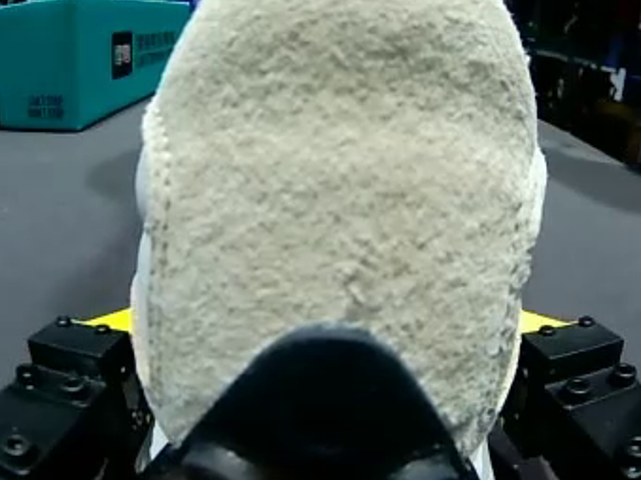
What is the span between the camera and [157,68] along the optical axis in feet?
1.699

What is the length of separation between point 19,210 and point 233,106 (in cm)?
23.3

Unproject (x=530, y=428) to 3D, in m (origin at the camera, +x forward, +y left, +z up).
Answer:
(0.068, -0.041, -0.041)

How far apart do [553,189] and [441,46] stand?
0.979 feet

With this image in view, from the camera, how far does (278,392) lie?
52mm

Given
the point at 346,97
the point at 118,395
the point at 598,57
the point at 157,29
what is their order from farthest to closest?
the point at 598,57 > the point at 157,29 > the point at 118,395 > the point at 346,97

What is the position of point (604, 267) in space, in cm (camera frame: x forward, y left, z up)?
(18.7, -15.9, -2.4)

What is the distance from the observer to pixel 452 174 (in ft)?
0.171

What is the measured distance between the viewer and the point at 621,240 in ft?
0.699

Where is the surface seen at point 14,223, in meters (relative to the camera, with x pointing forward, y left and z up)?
(0.188, 0.182, -0.001)

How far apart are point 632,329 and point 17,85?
0.540 meters

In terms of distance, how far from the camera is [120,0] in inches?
14.23

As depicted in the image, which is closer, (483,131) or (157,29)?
(483,131)

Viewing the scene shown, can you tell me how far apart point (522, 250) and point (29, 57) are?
1.490 ft

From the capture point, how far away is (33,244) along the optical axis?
0.175 meters

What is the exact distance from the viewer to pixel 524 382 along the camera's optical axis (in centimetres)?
7.2

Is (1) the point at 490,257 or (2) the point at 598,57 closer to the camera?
(1) the point at 490,257

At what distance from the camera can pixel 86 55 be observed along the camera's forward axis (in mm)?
326

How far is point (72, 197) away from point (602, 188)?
428 mm

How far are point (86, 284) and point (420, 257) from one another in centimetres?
15.8

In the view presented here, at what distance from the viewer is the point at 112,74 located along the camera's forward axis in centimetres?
39.0

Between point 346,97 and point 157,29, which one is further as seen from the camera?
point 157,29

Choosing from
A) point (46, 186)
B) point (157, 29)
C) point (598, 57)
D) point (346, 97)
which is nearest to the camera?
point (346, 97)
